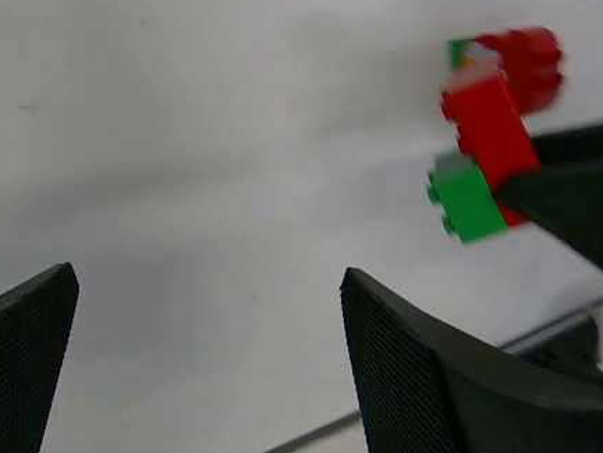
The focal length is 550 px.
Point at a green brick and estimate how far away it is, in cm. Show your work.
Position in the image: (457, 188)
Opposite edges: (441, 157), (482, 238)
Apparent size = sqrt((482 - 441)^2 + (238 - 157)^2) = 91 px
Real size: about 3.8 cm
Depth = focal length * real size / apparent size = 550 * 3.8 / 91 = 23.0 cm
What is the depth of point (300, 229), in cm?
36.1
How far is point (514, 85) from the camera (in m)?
0.378
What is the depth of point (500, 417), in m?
0.066
